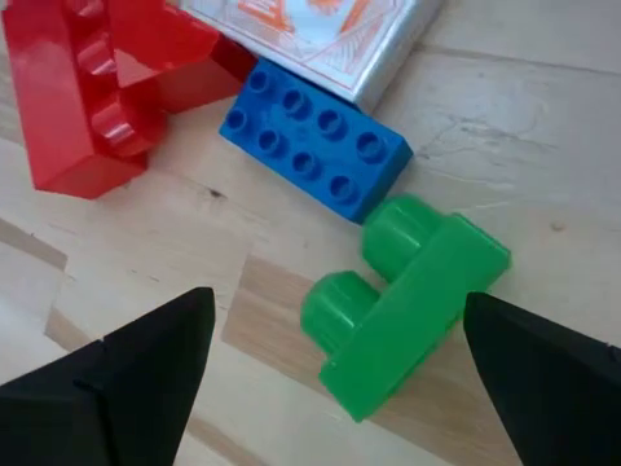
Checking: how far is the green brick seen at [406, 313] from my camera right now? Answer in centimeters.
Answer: 11.9
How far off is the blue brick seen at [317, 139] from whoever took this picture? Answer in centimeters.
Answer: 14.4
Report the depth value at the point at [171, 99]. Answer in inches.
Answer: 7.0
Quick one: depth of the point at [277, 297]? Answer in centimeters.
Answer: 16.7
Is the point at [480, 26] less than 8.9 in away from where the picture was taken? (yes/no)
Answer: yes
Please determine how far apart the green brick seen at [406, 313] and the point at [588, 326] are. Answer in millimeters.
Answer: 58
